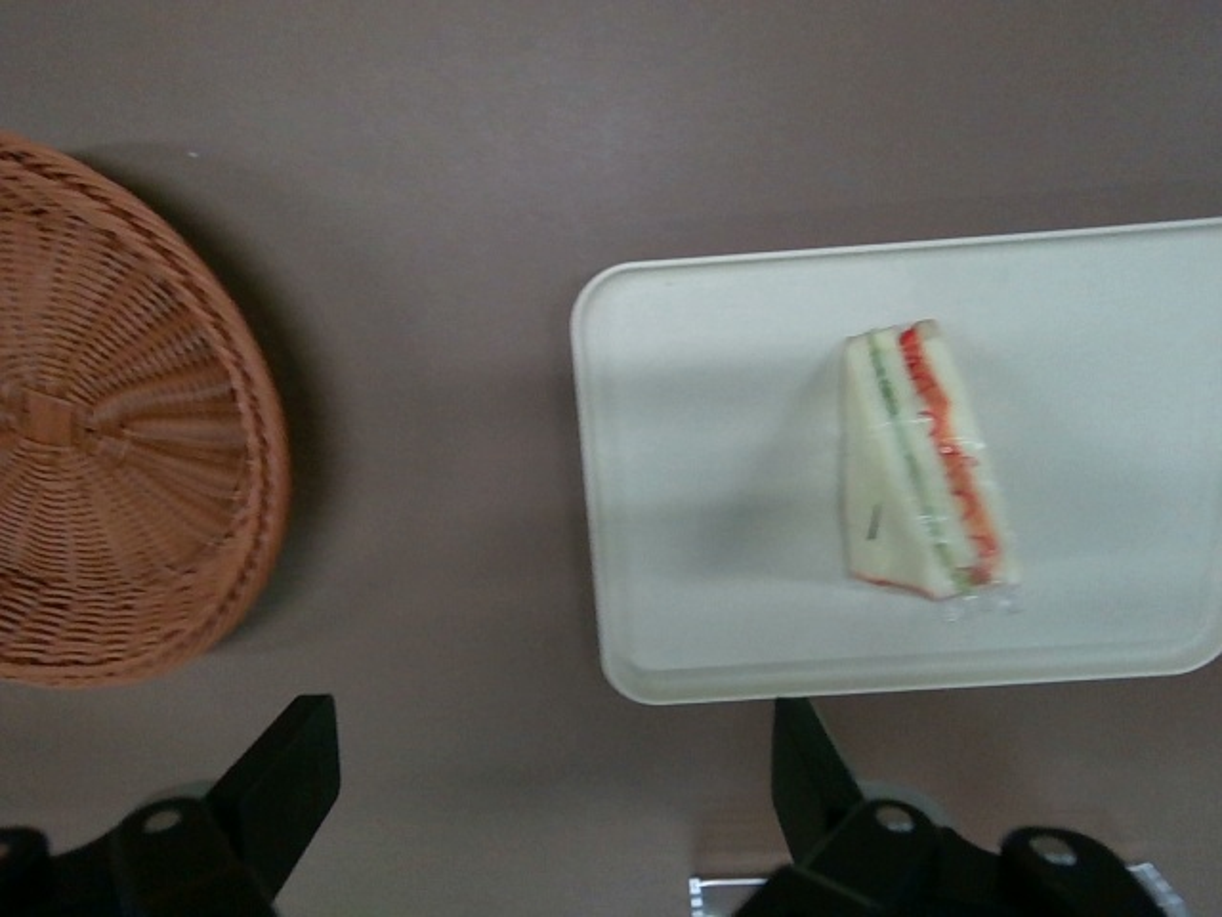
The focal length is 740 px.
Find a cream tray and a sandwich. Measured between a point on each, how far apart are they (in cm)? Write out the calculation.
Cream tray: pixel (707, 518), depth ≈ 43.1 cm
Sandwich: pixel (923, 463), depth ≈ 35.3 cm
Gap in the image plane ≈ 9.9 cm
Depth gap = 43.1 - 35.3 = 7.8 cm
Straight-line distance = sqrt(gap in the image plane^2 + depth gap^2) = sqrt(9.9^2 + 7.8^2) = 12.6 cm
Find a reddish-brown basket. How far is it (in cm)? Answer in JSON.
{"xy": [113, 497], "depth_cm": 42.3}
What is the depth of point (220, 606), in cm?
39.2
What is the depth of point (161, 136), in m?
0.376
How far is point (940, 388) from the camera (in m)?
0.371
